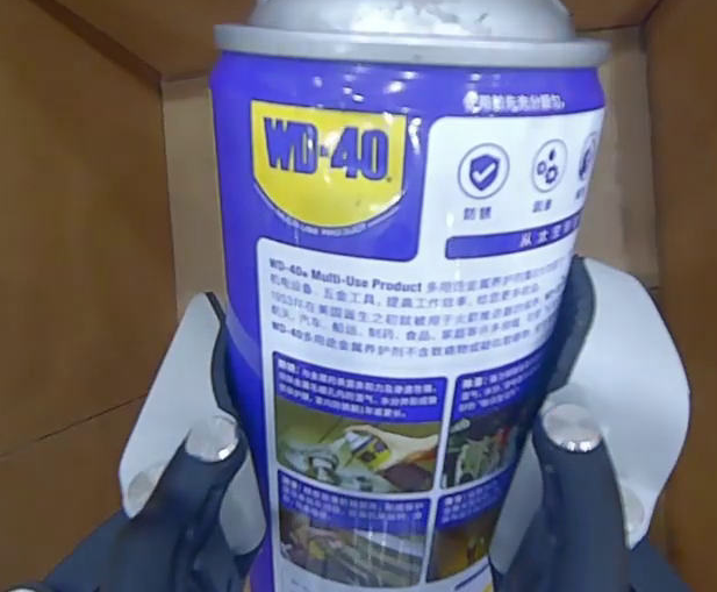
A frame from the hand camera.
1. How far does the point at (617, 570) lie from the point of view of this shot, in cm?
Approximately 6.6 centimeters.
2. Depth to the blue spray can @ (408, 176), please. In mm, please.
Approximately 69 millimeters.
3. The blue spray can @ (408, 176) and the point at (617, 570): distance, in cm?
Approximately 5.6 centimeters.
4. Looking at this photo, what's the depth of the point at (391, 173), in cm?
Approximately 6.9 centimeters.
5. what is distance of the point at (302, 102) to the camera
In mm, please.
Approximately 69 millimeters.
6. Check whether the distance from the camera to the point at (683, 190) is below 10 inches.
Yes.
